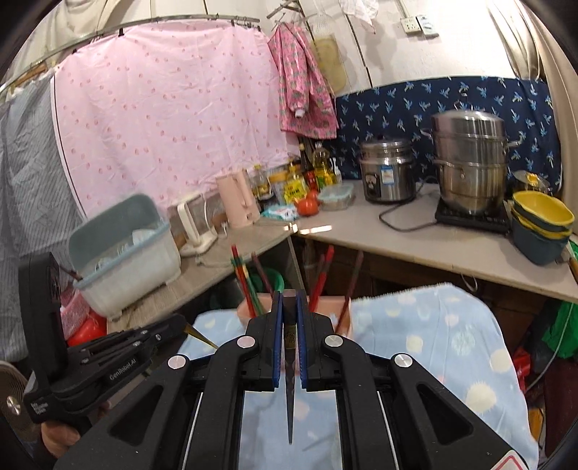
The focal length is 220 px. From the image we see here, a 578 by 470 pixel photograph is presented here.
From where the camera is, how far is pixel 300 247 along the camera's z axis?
1.01 metres

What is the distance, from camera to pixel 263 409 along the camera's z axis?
1.042ft

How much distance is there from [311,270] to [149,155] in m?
0.91

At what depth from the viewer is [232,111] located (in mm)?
959

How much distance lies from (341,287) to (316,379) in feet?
3.33

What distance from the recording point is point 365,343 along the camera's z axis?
386mm

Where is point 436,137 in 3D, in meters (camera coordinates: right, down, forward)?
(0.467, -0.340, 0.550)

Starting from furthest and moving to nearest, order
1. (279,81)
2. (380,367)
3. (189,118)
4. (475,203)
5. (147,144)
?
(279,81)
(189,118)
(147,144)
(475,203)
(380,367)

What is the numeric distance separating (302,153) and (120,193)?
0.93 metres

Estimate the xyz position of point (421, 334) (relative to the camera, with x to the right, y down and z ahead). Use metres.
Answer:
(0.247, 0.173, 0.345)

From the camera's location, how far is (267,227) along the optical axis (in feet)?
2.96

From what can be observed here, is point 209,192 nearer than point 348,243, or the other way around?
point 348,243

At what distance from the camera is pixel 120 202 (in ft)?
2.00

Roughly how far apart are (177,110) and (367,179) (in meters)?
0.88

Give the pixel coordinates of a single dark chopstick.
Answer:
(289, 404)

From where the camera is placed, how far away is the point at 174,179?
84.7 centimetres

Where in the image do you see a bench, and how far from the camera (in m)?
(451,347), 0.297 m

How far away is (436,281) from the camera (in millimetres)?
597

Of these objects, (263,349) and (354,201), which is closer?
(263,349)
